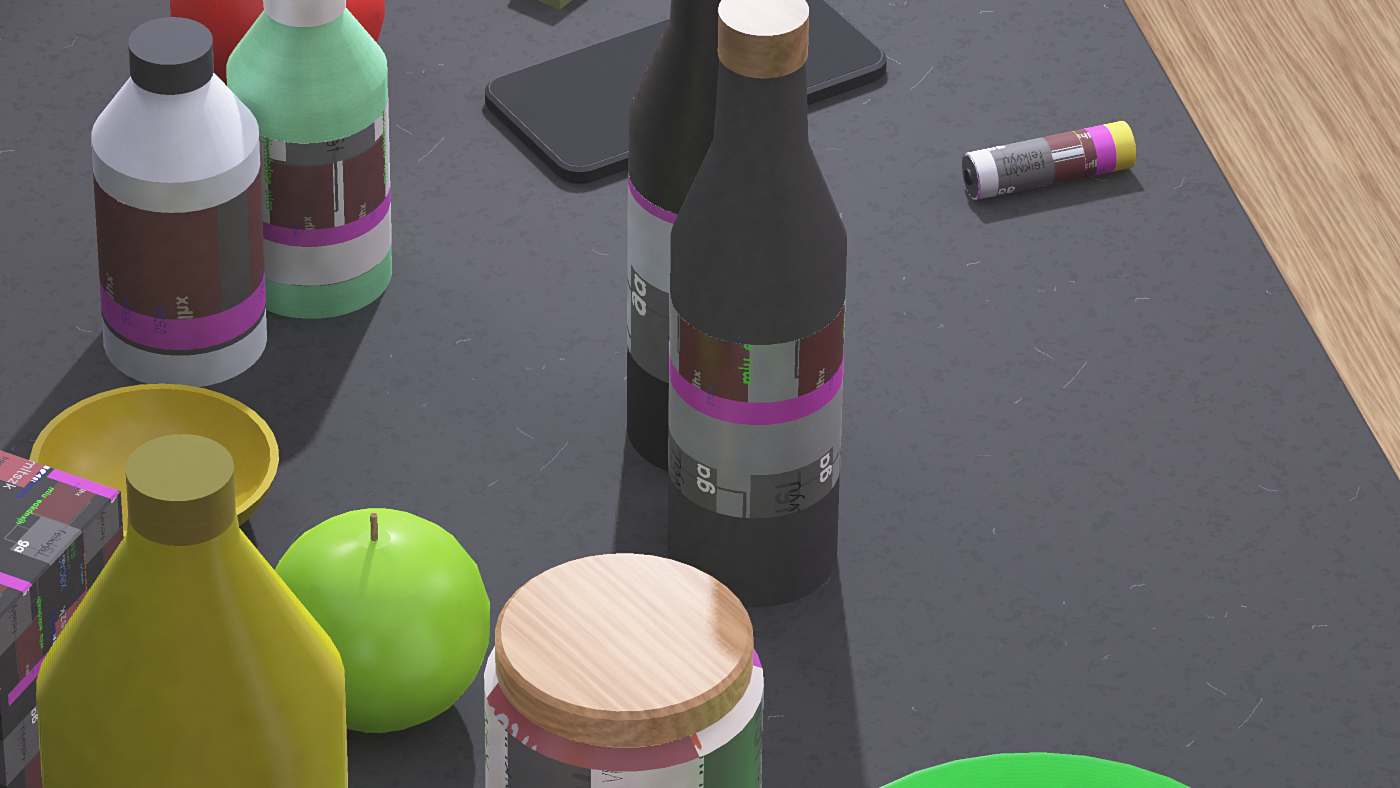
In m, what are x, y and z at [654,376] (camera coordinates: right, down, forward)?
(-0.016, -0.006, 2.182)

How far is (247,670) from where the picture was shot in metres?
1.715

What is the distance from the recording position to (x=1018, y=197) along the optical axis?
7.677ft

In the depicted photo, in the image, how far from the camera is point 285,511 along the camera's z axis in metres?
2.184

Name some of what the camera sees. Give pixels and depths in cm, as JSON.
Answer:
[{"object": "bottle", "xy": [757, 328], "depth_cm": 207.0}]

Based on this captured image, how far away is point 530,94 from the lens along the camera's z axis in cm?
237.6

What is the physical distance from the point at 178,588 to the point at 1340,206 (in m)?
1.956

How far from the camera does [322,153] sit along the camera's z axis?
7.313 feet

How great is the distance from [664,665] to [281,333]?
38.4 centimetres

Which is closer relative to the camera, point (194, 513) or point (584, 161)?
point (194, 513)

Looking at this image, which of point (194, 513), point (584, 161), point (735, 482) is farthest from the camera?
point (584, 161)

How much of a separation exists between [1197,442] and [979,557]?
0.105m

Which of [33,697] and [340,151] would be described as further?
[340,151]

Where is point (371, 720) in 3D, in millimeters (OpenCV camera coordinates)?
(-110, 110, 2060)

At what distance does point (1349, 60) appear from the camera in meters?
3.704

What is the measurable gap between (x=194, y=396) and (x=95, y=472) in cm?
4.5

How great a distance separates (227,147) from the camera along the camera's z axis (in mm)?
2190

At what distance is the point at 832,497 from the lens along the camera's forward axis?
2.137 meters
